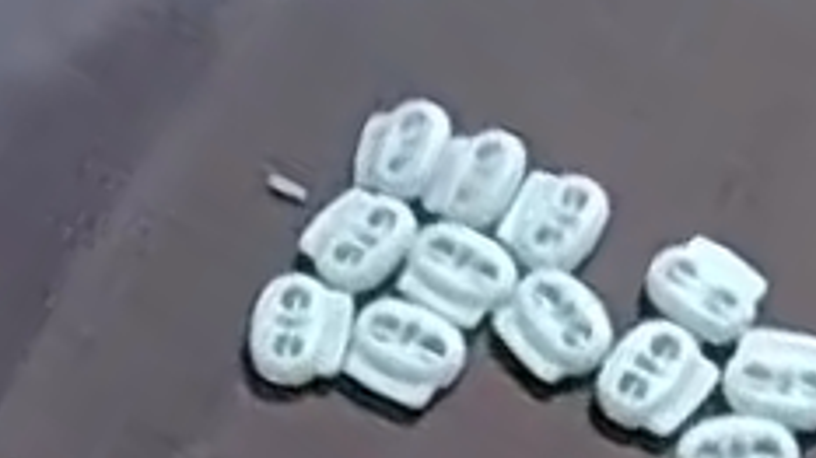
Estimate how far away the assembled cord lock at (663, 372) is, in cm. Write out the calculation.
Edges: (689, 333), (618, 429)
Real size ≈ 2.3 cm
Size in pixels = √((689 − 618)² + (429 − 333)²) = 119 px
Focal length ≈ 2060 px
Depth = focal length × real size ÷ size in pixels = 2060 × 2.3 ÷ 119 = 39.8 cm
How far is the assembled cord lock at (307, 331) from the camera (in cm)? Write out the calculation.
Edges: (299, 271), (299, 391)
Real size ≈ 2.3 cm
Size in pixels = 391 − 271 = 120 px
Depth = focal length × real size ÷ size in pixels = 2060 × 2.3 ÷ 120 = 39.5 cm
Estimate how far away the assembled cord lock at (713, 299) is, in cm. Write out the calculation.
Edges: (653, 258), (755, 322)
Real size ≈ 2.3 cm
Size in pixels = √((755 − 653)² + (322 − 258)²) = 120 px
Depth = focal length × real size ÷ size in pixels = 2060 × 2.3 ÷ 120 = 39.5 cm
